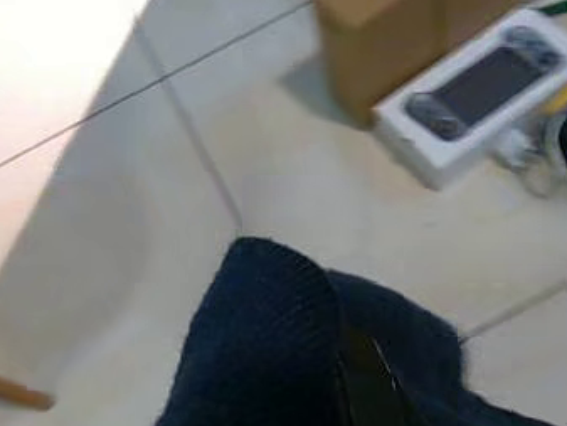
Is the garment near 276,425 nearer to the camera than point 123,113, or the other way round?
The garment near 276,425.
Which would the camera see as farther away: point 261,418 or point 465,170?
Point 465,170.
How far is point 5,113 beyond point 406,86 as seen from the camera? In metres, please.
0.191 m.
